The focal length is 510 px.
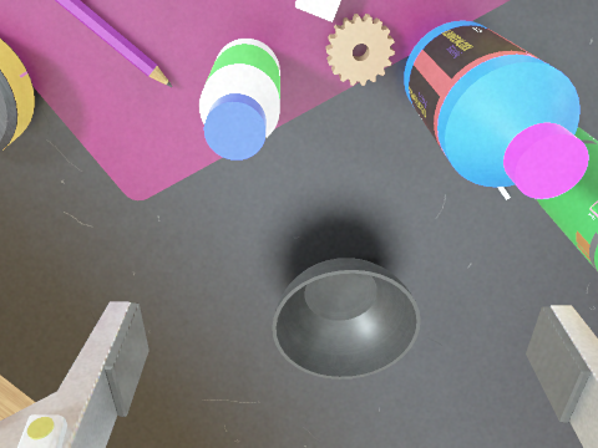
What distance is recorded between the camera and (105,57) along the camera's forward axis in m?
0.32

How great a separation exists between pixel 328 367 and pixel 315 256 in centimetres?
9.6

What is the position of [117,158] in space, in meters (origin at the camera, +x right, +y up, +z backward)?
(-0.131, 0.047, -0.362)

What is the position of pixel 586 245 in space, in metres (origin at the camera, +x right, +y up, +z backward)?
(0.159, -0.012, -0.284)

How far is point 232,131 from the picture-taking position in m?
0.24

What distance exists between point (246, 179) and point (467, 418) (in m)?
0.35

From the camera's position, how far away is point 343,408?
516 mm

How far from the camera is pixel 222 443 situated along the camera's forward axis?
542 millimetres

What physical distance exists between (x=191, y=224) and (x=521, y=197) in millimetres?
254

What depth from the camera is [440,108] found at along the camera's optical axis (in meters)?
0.26

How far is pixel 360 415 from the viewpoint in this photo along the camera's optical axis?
0.52m

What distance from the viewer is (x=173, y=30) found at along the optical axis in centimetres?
31.7

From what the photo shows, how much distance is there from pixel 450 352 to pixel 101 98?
370 millimetres

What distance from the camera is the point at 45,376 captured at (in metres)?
0.48

